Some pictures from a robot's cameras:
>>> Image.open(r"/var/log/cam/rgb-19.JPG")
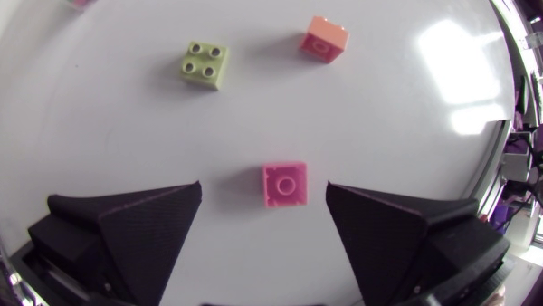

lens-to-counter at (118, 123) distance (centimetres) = 14.9
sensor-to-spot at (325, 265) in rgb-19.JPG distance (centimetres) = 18.0
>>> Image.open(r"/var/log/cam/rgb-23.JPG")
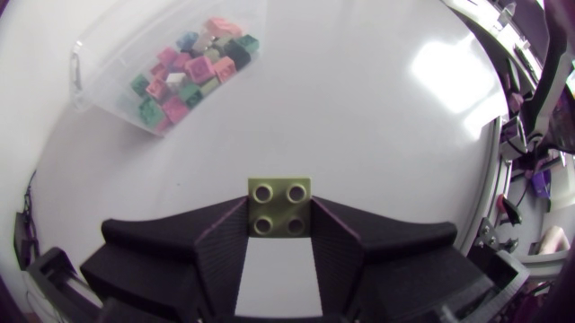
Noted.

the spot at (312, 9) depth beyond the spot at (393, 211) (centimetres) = 14.3
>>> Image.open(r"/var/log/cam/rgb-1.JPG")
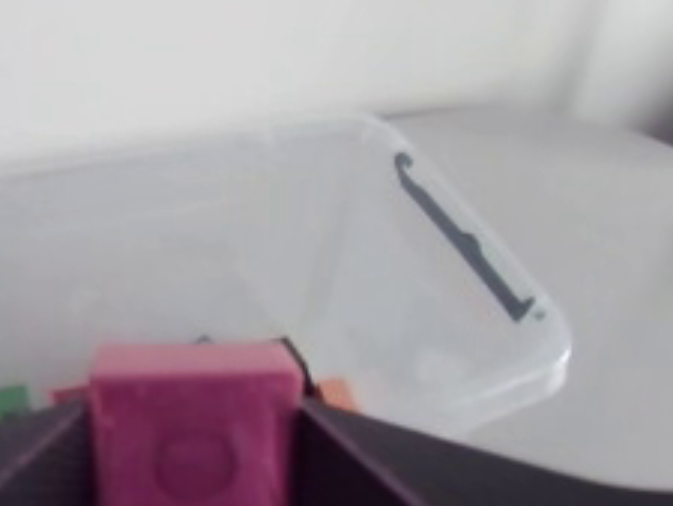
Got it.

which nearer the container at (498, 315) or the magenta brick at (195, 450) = magenta brick
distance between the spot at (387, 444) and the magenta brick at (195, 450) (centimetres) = 3.3
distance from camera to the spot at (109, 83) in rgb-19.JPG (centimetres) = 14.4
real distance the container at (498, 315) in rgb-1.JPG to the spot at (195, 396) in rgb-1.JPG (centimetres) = 24.0
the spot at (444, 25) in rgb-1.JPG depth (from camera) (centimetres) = 72.6
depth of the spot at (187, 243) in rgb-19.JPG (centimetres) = 16.4
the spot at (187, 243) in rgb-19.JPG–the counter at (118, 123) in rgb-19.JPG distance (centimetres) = 12.7
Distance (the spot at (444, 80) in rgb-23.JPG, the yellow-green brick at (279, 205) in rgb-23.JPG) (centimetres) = 46.7
